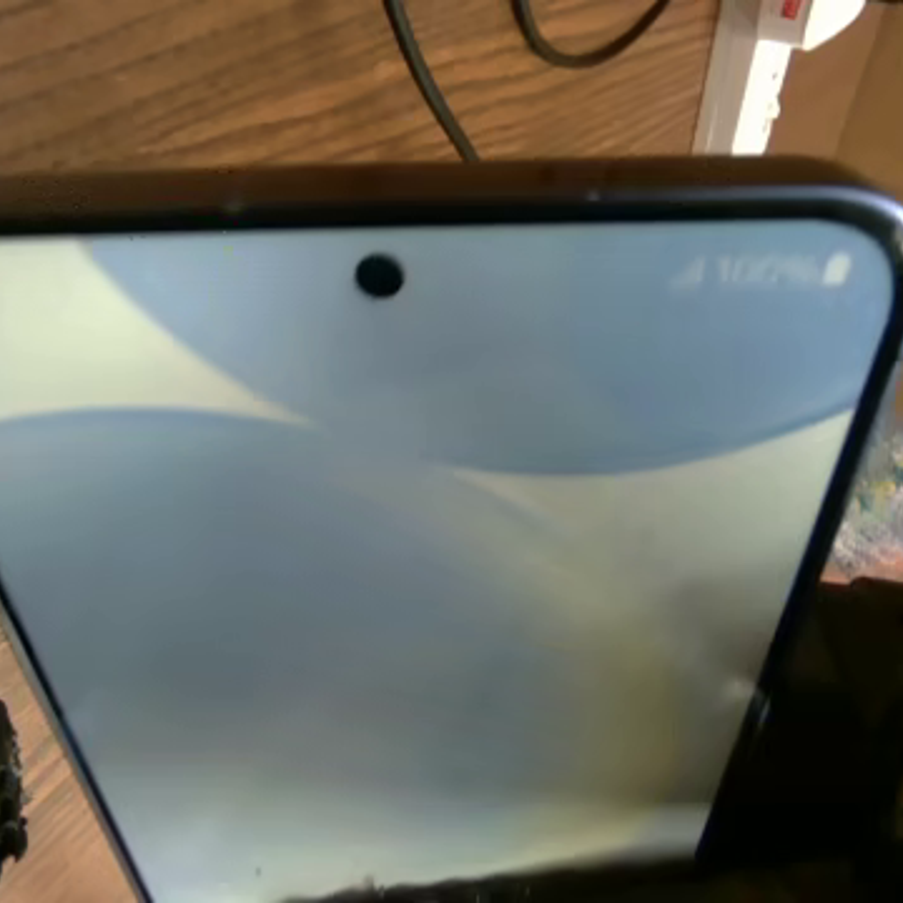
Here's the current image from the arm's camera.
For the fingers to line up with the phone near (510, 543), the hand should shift 1 cm to the right.
